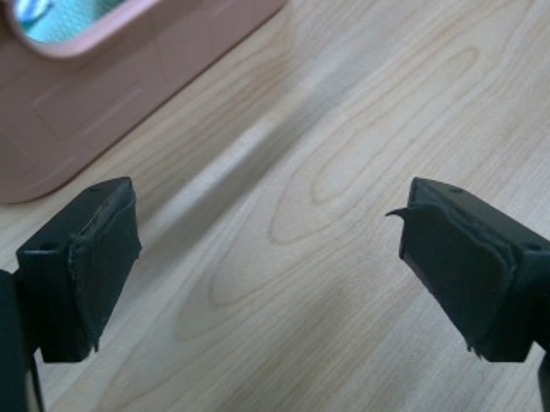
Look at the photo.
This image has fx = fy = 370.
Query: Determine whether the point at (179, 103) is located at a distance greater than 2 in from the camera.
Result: yes
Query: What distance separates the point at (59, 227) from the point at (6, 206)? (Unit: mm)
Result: 78 mm
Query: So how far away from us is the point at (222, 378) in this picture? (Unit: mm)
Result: 114 mm
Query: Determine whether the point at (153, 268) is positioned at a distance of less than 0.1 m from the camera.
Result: no
